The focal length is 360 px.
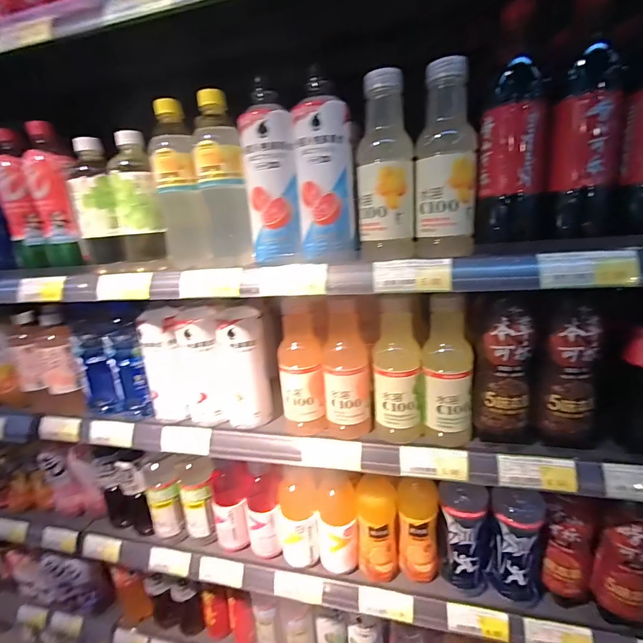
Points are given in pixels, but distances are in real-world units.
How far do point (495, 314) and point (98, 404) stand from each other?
0.651 meters

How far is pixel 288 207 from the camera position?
44.2 cm

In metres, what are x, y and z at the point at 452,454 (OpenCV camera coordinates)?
(0.172, 0.176, 0.476)

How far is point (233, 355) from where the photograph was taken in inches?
21.01

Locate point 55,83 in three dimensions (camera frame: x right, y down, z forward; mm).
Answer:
(-449, -401, 608)

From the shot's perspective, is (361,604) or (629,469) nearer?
(629,469)

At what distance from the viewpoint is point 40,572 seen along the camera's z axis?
0.847 m

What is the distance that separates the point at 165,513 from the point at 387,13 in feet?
3.014

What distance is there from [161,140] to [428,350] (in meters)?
0.442

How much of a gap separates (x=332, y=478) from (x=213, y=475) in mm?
214

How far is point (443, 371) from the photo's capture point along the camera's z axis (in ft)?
1.555

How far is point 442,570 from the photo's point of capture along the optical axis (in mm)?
575

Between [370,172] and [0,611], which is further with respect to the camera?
[0,611]

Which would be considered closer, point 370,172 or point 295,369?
point 370,172

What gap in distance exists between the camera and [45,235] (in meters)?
0.534

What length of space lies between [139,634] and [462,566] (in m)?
0.744

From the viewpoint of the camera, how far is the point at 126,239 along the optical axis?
1.672 feet

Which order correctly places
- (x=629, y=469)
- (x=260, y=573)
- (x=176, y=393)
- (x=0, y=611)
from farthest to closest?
(x=0, y=611)
(x=260, y=573)
(x=176, y=393)
(x=629, y=469)

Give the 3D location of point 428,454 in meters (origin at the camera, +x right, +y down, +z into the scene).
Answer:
(0.144, 0.178, 0.484)

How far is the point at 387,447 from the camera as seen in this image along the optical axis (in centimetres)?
49.7

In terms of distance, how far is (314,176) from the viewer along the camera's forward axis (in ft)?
1.360

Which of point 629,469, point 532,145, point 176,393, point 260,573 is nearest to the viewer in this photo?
point 532,145

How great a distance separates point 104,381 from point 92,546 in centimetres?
36.6
